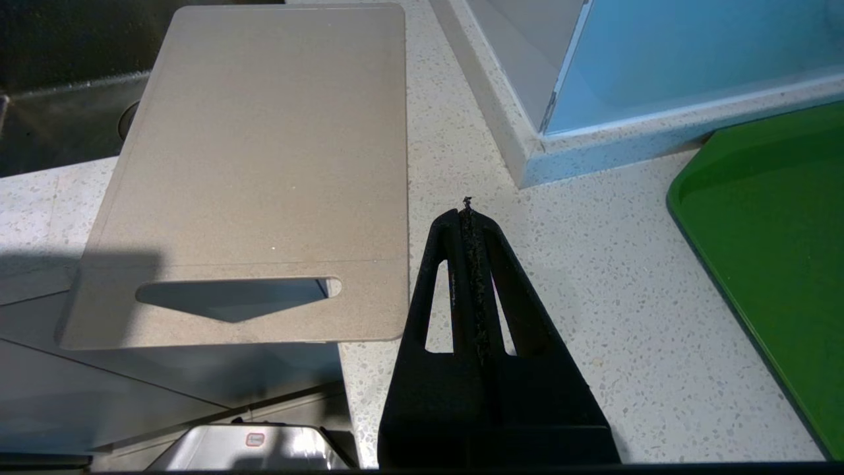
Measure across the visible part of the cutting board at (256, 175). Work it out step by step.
Physical span ≈ 25.7 cm
Edges: (111, 178), (407, 173)
Apparent span = √((407 − 111)² + (178 − 173)²) = 296 px
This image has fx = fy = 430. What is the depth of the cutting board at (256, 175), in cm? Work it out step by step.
Depth = focal length × physical span / apparent span = 430 × 25.7 / 296 = 37.3 cm
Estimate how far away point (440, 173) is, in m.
0.368
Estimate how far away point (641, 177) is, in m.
0.364
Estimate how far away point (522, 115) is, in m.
0.336
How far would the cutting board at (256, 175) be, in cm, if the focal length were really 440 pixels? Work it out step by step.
Depth = focal length × physical span / apparent span = 440 × 25.7 / 296 = 38.2 cm
